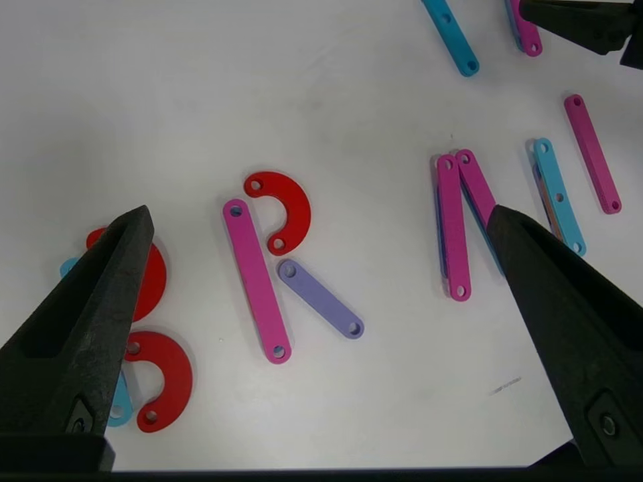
Which of the spot at (170, 148) or the spot at (609, 125) is the shorter distance from the camera?
the spot at (170, 148)

In the actual world, the spot at (378, 421) is how far from the spot at (247, 427)?
4.3in

Say the depth of the spot at (378, 421).
14.1in

What is the direct line distance between the spot at (609, 125) and the spot at (384, 412)?
14.9in

what's the real distance the spot at (420, 412) to the spot at (380, 232)
6.1in

Report the depth value at the spot at (380, 232).
14.9in

Is the spot at (420, 412) more than 6in from where the picture was taken?
yes

please estimate depth for the spot at (247, 427)
12.8in

